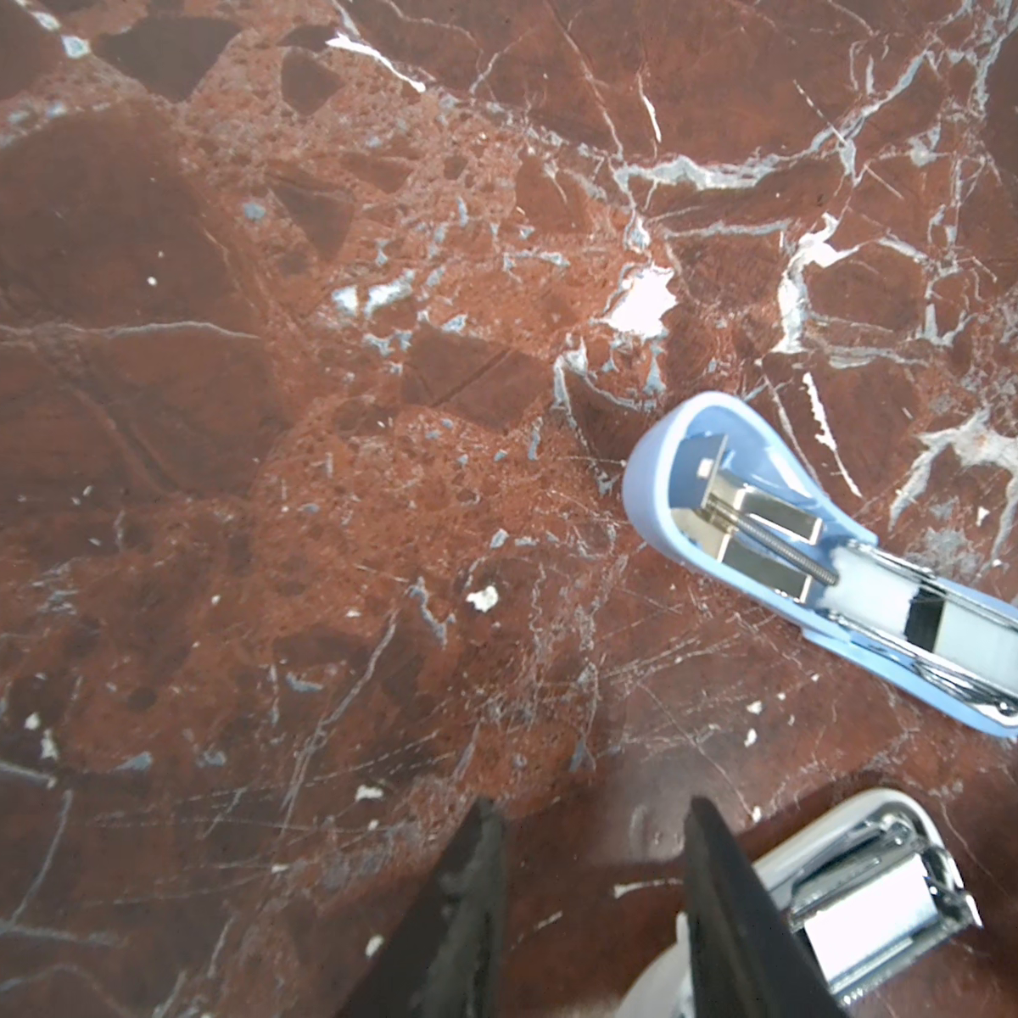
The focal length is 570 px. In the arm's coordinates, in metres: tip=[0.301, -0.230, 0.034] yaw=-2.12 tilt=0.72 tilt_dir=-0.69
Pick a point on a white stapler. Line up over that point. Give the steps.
White stapler: at (866, 889)
Going straight down, the gripper lands at: (574, 799)
Offset right in the image: about 0.058 m
Offset up in the image: about -0.017 m
Image right, in the arm's axes = (cos(yaw), sin(yaw)) = (cos(-2.12), sin(-2.12)) = (-0.522, -0.853)
Image up, in the arm's axes = (-sin(yaw), cos(yaw)) = (0.853, -0.522)
Move = offset right * image right + offset up * image up = 0.058 * (-0.522, -0.853) + (-0.017) * (0.853, -0.522) = (-0.045, -0.041) m
Goal = tip + move = (0.301, -0.230) + (-0.045, -0.041) = (0.256, -0.271) m
Length of the move = sqrt((-0.045)^2 + (-0.041)^2) = 0.061 m
Already lined up (within 0.02 m)? 0.061 >= 0.02, so no
